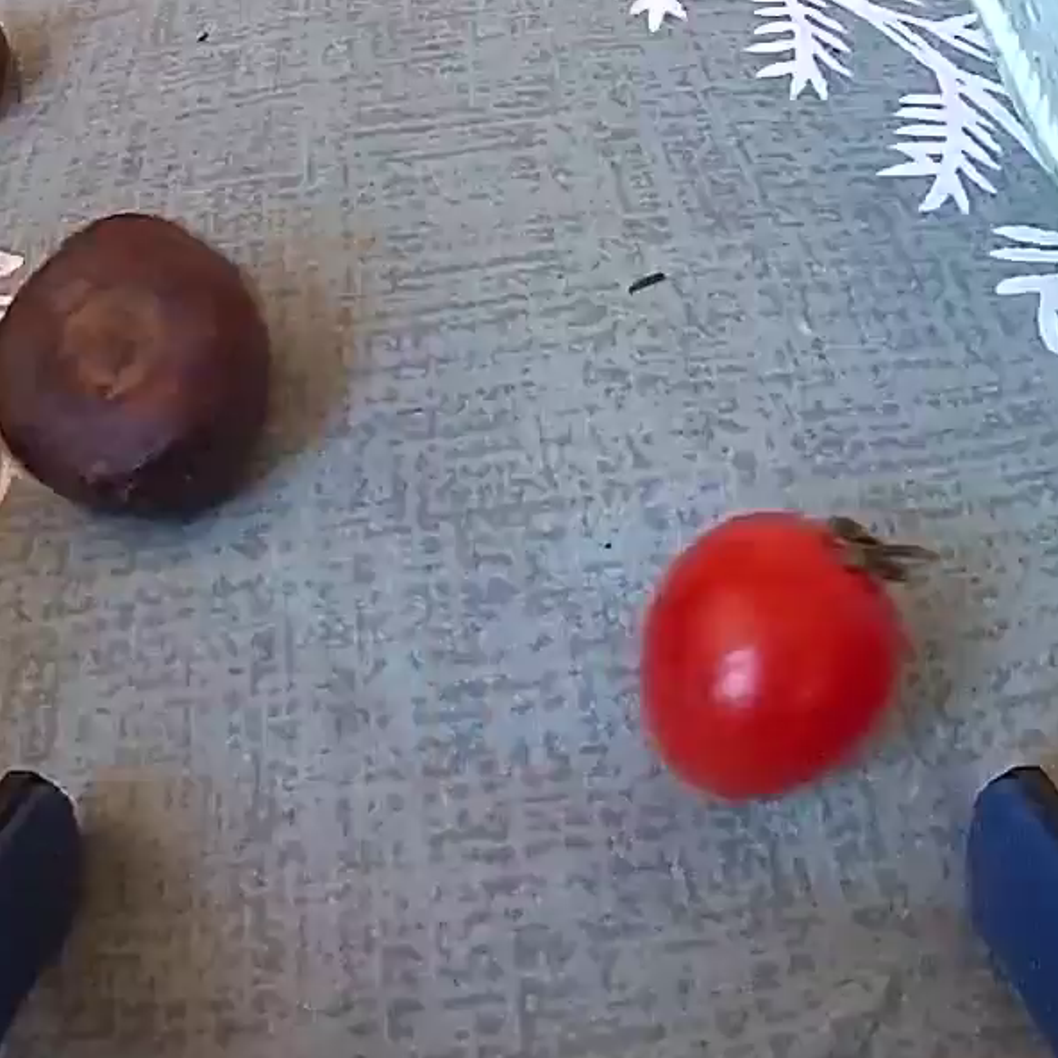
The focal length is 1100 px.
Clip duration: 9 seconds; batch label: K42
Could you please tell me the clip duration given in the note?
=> 9 seconds
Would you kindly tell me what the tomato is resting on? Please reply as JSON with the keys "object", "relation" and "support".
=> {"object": "tomato", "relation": "on", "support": "grey textured surface"}
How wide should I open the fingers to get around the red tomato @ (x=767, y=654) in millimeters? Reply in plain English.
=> Around 26 mm, I'd say.
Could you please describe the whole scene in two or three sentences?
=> A shiny red tomato with a dried stem and a round, dark brown object lie on a grey textured surface with white leafy patterns near the edges. The blue tips of a gripper show at the lower left and lower right. A pale green area is partly visible in the top right corner.
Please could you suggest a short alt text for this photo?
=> Tomato and brown round object between gripper tips
